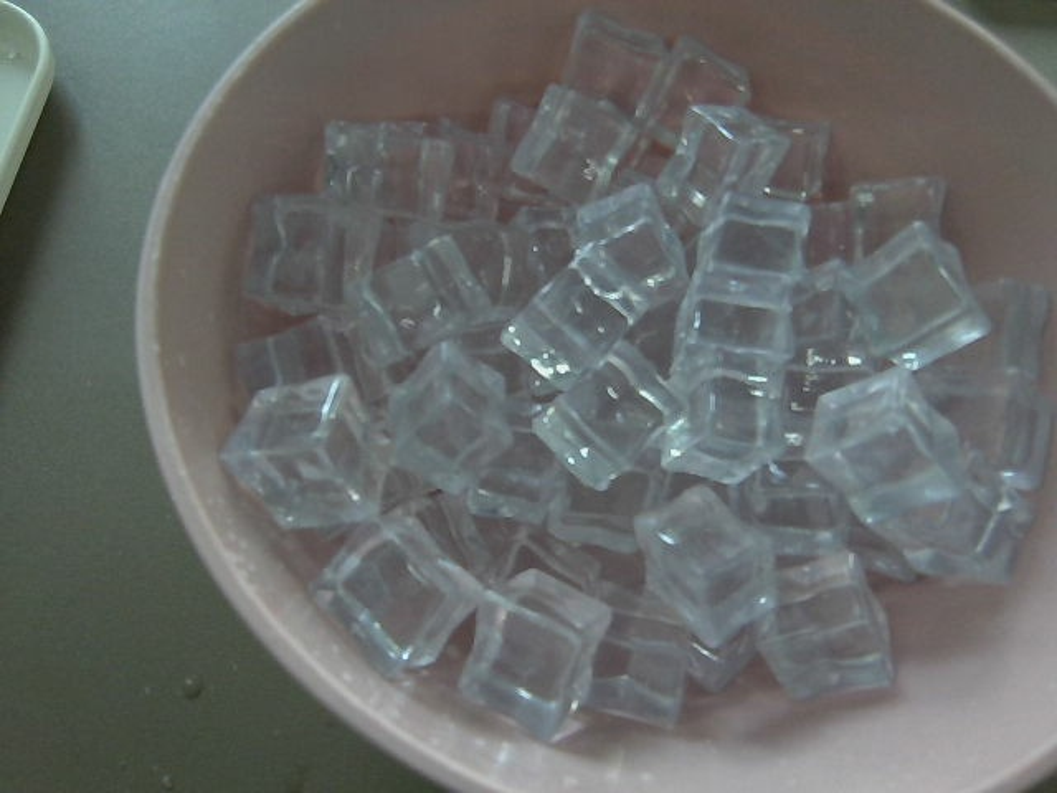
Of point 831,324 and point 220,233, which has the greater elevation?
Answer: point 220,233
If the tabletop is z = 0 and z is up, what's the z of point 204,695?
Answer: about 0.0 centimeters
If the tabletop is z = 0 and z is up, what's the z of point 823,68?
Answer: about 7.2 centimeters
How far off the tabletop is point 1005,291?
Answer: about 7.1 centimeters
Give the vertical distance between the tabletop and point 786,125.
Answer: about 6.5 centimeters
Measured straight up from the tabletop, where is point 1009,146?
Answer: about 7.8 centimeters
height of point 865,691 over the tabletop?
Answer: about 5.7 centimeters
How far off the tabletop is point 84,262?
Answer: about 0.0 centimeters
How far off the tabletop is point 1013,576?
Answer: about 6.3 centimeters
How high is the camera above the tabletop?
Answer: about 22.2 centimeters
